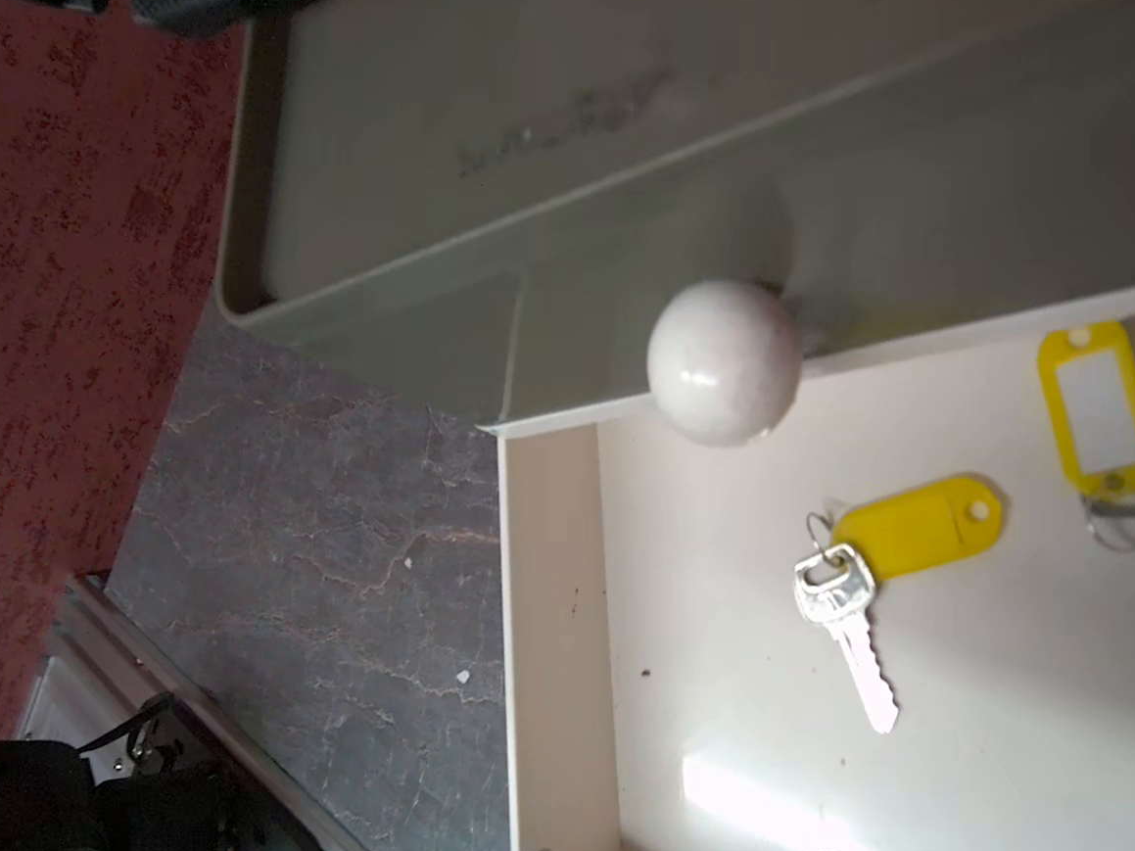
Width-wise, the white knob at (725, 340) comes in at 2.8 centimetres.
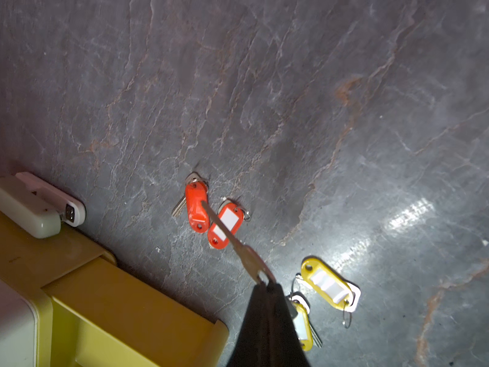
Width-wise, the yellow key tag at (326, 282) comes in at 2.3 centimetres.
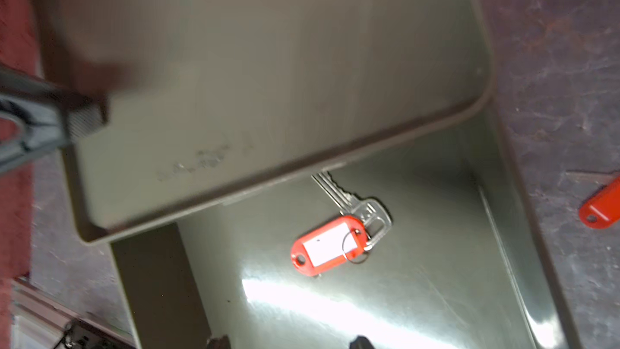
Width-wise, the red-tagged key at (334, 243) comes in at 2.2 centimetres.
